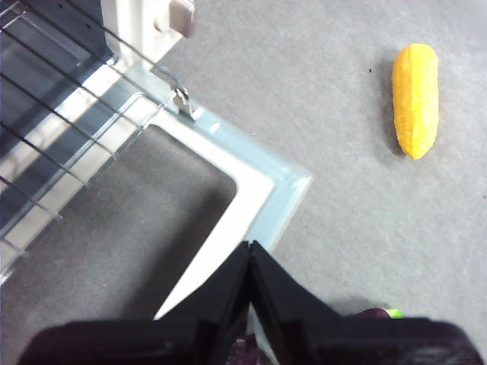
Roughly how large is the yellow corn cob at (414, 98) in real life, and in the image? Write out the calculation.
Actual span: about 12.9 cm
Edges: (414, 42), (416, 159)
Span in the image = sqrt((416 - 414)^2 + (159 - 42)^2) = 117 px
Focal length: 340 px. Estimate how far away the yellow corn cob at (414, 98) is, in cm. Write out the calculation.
Depth = focal length * actual span / span in the image = 340 * 12.9 / 117 = 37.5 cm
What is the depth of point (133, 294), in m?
0.26
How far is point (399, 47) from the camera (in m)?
0.42
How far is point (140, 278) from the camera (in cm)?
26.1
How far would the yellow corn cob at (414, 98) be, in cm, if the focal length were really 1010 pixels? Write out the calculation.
Depth = focal length * actual span / span in the image = 1010 * 12.9 / 117 = 111.4 cm
